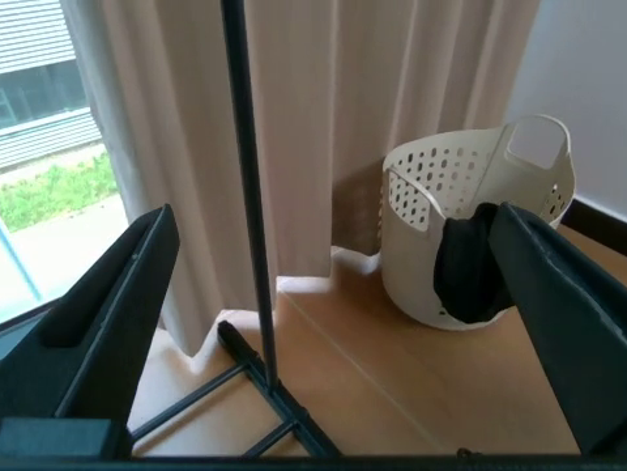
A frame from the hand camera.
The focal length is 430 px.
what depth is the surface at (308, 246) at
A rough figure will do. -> Around 101 cm.
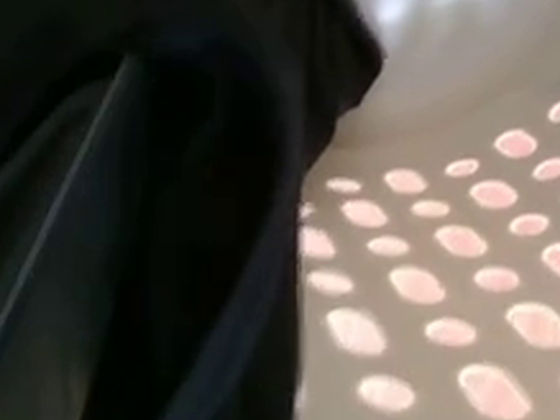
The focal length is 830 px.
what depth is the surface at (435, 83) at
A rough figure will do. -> Around 45 cm.
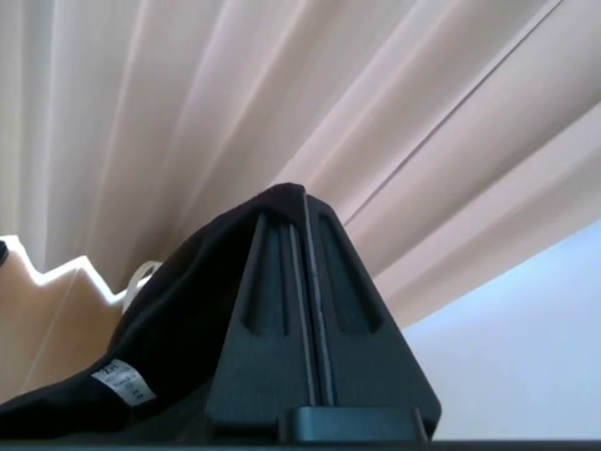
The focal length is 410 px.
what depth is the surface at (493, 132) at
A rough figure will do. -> Around 67 cm.
